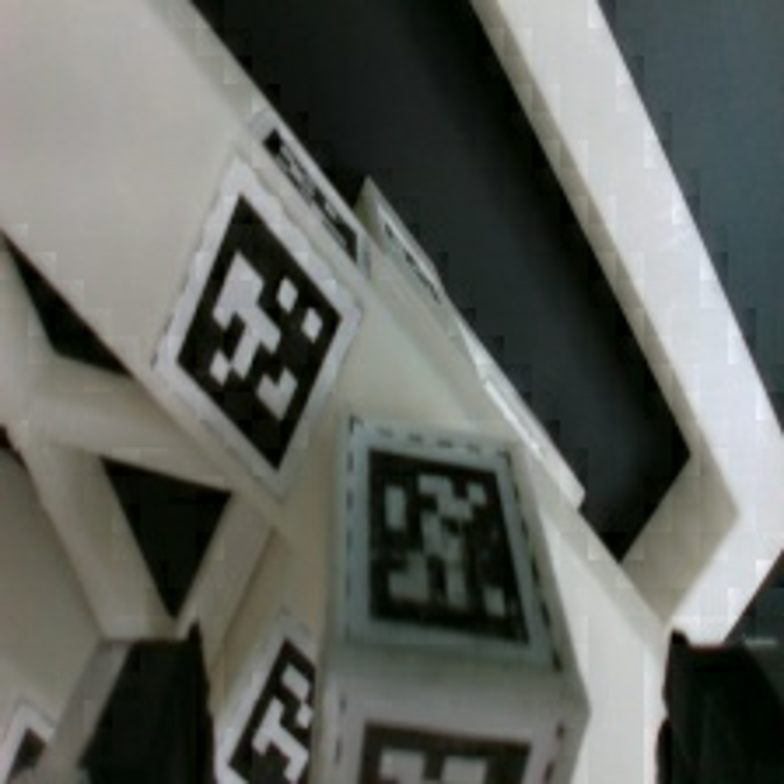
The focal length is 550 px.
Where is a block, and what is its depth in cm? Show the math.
Location: (446, 656)
Edge pixels: (331, 599), (558, 610)
Span in pixels = sqrt((558 - 331)^2 + (610 - 599)^2) = 227 px
Physical span ≈ 2.9 cm
Distance from the camera = focal length * physical span / span in pixels = 550 * 2.9 / 227 = 7.0 cm
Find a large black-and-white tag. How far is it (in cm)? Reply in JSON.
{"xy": [257, 337], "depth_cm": 9.6}
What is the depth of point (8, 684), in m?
0.14
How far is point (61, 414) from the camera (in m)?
0.11
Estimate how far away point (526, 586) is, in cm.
7.4
